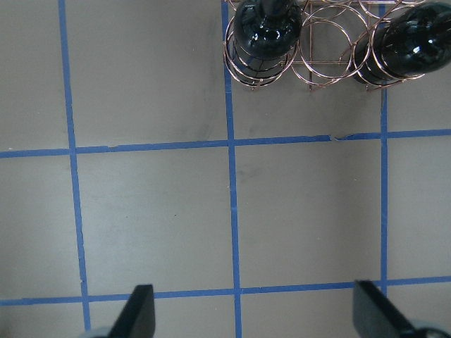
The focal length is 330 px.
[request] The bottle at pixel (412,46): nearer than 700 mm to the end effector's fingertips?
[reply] yes
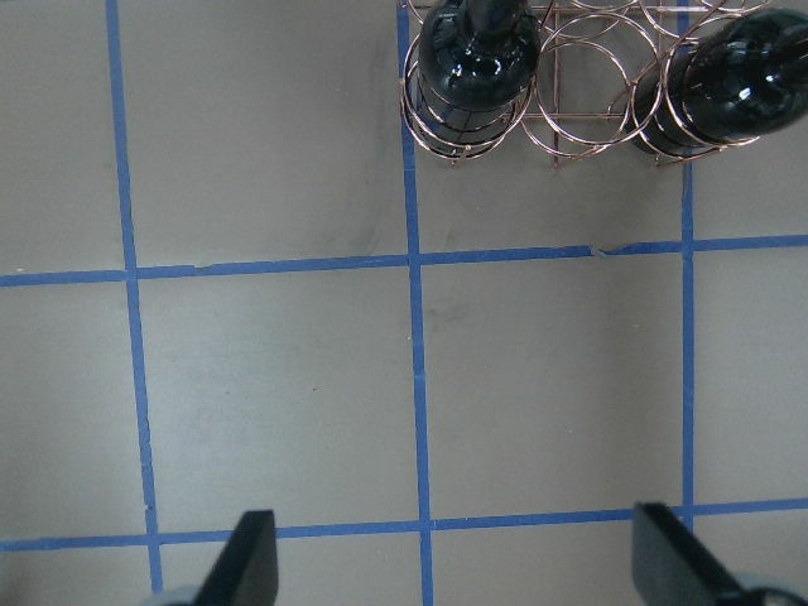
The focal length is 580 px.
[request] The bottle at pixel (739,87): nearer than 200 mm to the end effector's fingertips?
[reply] no
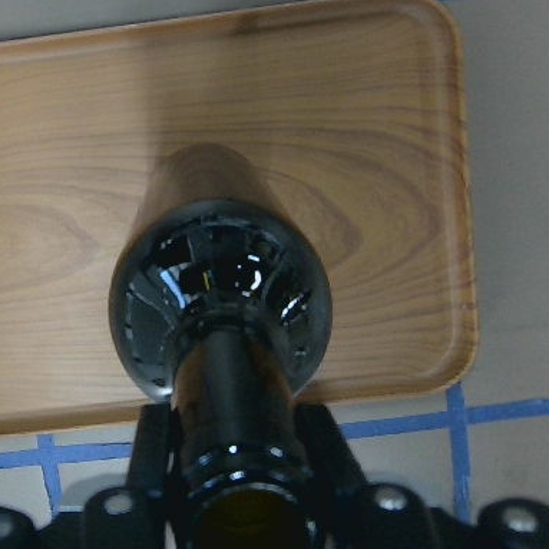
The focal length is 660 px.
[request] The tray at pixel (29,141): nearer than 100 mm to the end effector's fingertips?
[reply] no
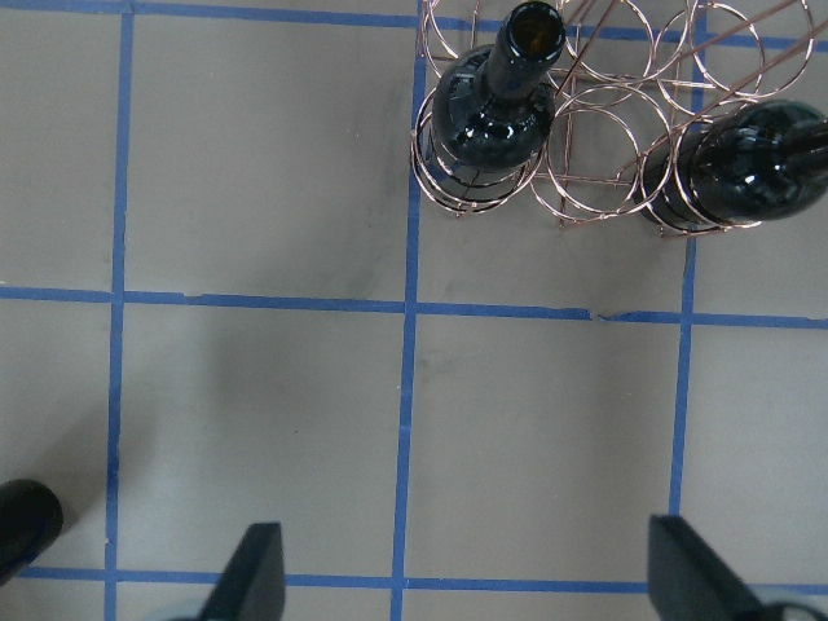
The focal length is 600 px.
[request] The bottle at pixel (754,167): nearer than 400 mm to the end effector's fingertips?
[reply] yes
